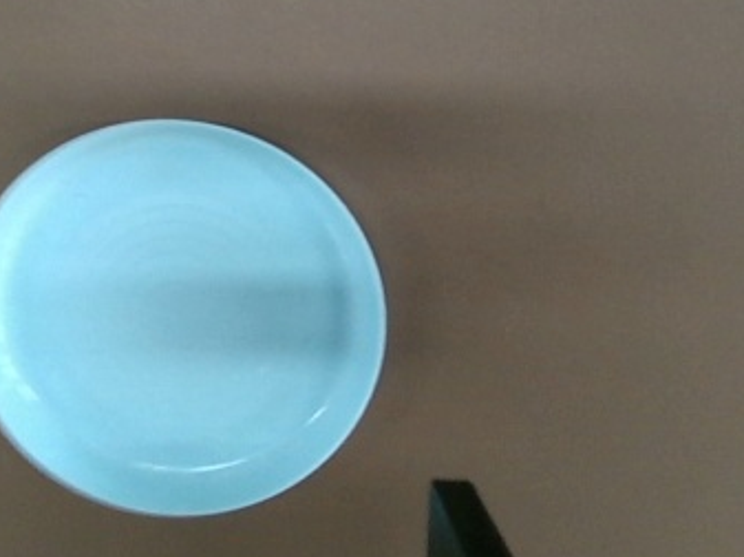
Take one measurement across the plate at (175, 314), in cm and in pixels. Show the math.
Physical size ≈ 18.3 cm
Opposite edges: (173, 120), (173, 513)
Size in pixels = 513 - 120 = 393 px
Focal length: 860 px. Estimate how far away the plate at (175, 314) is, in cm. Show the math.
Depth = focal length × physical size / size in pixels = 860 × 18.3 / 393 = 40.0 cm
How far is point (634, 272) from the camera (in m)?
0.376
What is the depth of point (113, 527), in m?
0.417
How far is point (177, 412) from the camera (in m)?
0.398
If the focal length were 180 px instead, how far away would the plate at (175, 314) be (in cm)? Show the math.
Depth = focal length × physical size / size in pixels = 180 × 18.3 / 393 = 8.4 cm
